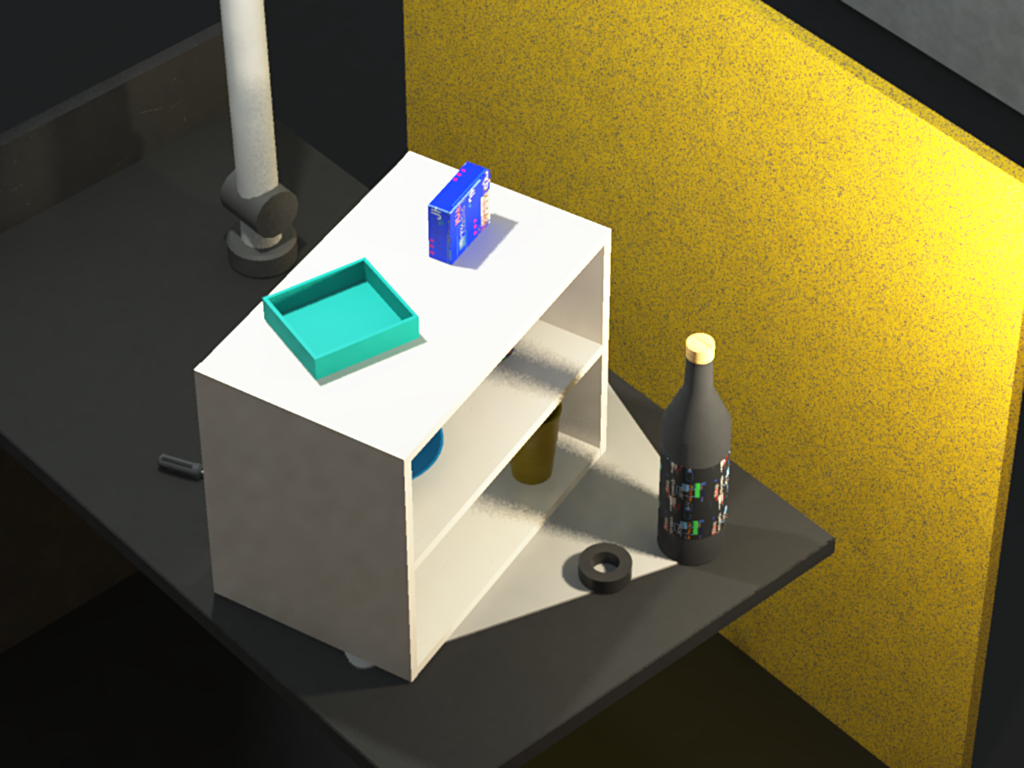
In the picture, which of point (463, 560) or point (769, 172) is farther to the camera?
point (769, 172)

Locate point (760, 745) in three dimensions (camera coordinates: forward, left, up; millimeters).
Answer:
(4527, -331, -481)

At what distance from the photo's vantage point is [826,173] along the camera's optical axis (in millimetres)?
3991

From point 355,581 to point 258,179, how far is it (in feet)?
2.15

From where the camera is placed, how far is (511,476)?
3.88m

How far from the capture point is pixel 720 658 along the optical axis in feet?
15.23

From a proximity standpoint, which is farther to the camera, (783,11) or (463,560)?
(783,11)

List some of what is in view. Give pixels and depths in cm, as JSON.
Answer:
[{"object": "bottle", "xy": [694, 463], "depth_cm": 368.5}, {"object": "box", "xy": [458, 213], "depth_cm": 362.3}]

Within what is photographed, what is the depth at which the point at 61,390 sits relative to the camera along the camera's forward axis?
4.01m

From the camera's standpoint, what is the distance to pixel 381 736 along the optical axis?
3614mm

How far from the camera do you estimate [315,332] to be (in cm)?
357.3

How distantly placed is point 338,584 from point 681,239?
2.851ft

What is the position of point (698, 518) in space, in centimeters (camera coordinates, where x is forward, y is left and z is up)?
(374.3, -20.5, -14.8)

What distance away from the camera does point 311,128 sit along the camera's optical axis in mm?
5482

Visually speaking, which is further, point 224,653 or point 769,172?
point 224,653

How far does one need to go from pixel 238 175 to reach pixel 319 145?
138.3 centimetres

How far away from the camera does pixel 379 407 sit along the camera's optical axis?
3494 millimetres

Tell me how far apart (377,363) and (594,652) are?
420 mm
